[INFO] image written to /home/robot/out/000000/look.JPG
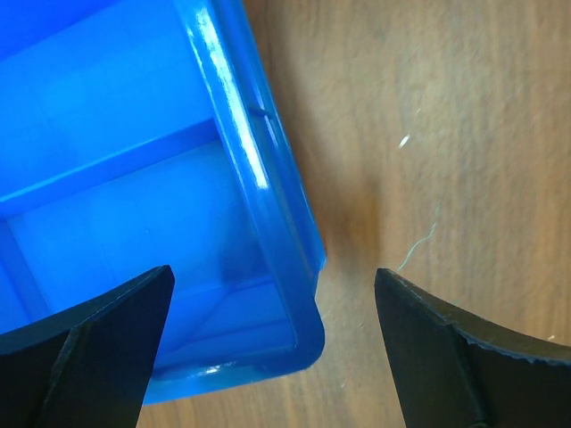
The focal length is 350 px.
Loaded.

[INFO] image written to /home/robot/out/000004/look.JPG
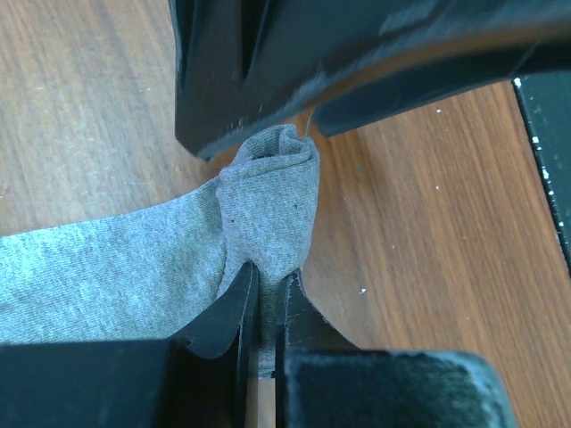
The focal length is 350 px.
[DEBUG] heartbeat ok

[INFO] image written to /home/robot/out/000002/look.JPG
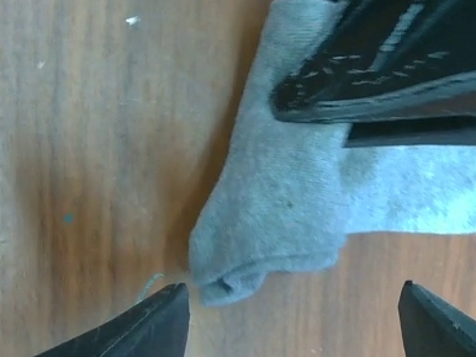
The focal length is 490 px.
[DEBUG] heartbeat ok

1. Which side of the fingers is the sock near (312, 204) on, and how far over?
That's 0.6 cm right.
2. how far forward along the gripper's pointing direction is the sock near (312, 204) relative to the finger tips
Around 1.8 cm forward.
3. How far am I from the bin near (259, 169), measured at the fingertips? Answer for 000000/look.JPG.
I'd put it at 5.5 cm.
